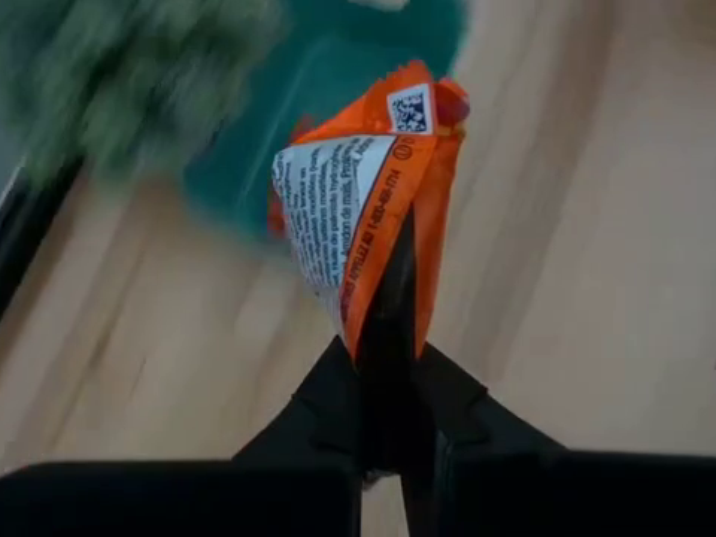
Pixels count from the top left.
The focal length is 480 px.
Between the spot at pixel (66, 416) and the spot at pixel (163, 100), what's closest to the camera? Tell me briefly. I'd say the spot at pixel (163, 100).
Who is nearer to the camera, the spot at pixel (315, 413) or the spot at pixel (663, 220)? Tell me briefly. the spot at pixel (315, 413)
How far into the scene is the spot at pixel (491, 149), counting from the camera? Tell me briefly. The camera is 0.281 metres from the spot at pixel (491, 149).
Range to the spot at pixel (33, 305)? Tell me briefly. About 0.269 metres.
